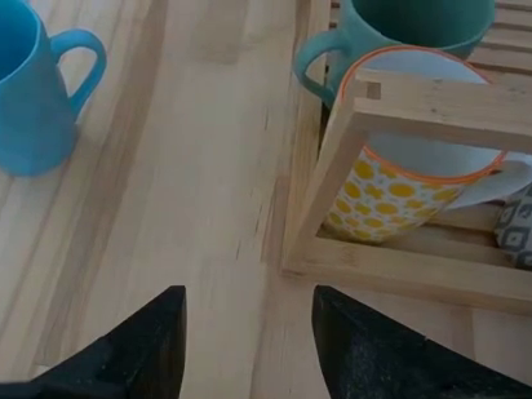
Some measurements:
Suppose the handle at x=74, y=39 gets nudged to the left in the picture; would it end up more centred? no
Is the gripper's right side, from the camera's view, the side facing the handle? no
